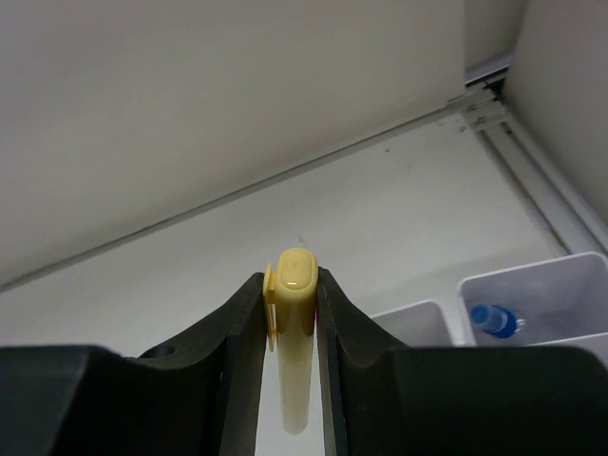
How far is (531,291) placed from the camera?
0.273m

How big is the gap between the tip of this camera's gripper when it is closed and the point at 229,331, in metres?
0.064

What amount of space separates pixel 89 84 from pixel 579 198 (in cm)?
58.0

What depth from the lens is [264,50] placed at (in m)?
0.438

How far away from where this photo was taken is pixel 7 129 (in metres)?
0.462

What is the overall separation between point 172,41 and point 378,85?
0.262 m

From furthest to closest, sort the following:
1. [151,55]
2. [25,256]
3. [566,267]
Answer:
[25,256] > [151,55] > [566,267]

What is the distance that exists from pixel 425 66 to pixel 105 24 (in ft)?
1.250

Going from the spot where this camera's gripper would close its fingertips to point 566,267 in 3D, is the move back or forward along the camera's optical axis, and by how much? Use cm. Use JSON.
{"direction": "forward", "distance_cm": 10.5}

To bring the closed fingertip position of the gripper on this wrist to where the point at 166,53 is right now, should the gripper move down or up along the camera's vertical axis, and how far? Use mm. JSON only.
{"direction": "up", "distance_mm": 219}

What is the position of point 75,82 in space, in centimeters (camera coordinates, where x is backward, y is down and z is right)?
(-42.8, -17.1, -26.5)

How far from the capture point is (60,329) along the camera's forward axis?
22.96 inches

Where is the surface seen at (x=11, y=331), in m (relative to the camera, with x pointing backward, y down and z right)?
(-0.622, 0.169, -0.493)

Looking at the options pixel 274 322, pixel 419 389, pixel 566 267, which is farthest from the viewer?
pixel 566 267

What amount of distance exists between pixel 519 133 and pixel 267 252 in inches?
14.63

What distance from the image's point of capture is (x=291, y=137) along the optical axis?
1.801 feet

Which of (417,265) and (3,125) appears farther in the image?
(3,125)

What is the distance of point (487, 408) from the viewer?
0.030m

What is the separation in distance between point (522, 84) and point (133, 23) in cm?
49.1

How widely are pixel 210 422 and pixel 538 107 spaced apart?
56.2cm

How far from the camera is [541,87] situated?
1.542ft

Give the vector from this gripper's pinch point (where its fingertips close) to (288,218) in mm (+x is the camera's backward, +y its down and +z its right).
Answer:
(-384, -36, -19)

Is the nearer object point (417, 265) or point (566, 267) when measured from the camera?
point (566, 267)

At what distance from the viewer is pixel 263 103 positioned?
19.47 inches

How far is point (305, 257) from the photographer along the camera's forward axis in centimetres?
13.5

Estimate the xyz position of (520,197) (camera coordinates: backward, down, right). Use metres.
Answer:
(-0.443, -0.040, 0.255)

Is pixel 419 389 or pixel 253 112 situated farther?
pixel 253 112
